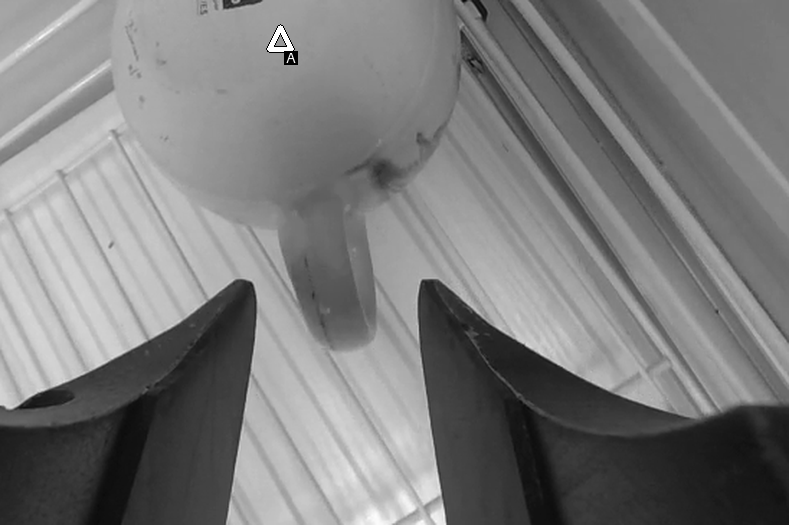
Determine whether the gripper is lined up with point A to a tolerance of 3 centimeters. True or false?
false

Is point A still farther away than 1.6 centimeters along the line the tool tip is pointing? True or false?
true

